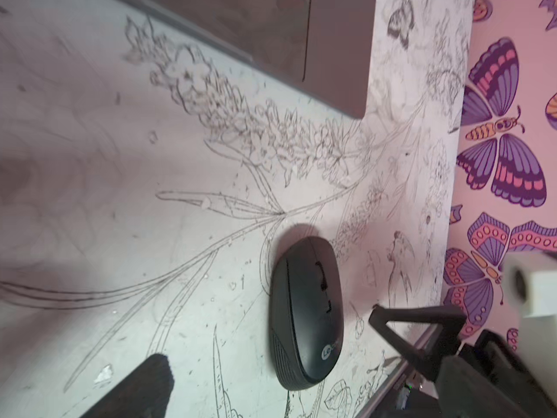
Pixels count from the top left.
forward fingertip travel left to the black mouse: 75 millimetres.
